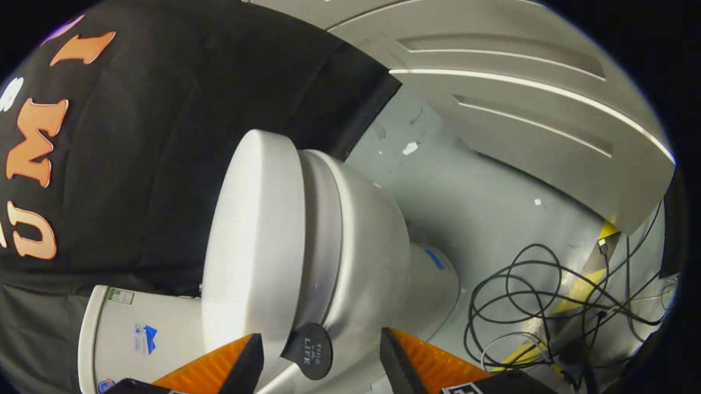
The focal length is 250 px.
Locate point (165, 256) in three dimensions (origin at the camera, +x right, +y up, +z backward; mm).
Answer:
(-940, -314, -974)

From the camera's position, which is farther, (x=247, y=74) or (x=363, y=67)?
(x=363, y=67)

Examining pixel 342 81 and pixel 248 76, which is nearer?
pixel 248 76

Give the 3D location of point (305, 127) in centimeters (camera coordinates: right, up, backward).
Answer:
(-19.7, 38.1, -110.7)

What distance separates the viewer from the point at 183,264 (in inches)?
41.83

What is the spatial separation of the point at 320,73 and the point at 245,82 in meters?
0.339

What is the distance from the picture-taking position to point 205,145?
2.876 ft

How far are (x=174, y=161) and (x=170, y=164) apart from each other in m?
0.022

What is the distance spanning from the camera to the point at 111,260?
0.757 metres

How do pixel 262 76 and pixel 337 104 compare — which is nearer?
pixel 262 76

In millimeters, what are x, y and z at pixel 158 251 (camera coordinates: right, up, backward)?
(-956, -278, -939)

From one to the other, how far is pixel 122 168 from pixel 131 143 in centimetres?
12.9

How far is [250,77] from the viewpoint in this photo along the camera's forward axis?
836mm

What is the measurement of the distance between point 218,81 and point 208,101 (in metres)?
0.104

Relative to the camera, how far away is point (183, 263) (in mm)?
1060

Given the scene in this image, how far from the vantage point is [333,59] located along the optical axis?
0.986m

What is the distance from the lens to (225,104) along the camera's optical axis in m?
0.841

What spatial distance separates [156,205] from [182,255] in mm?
370

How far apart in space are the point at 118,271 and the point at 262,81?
1.297 metres

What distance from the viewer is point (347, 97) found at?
3.725ft

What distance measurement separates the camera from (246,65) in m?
0.796
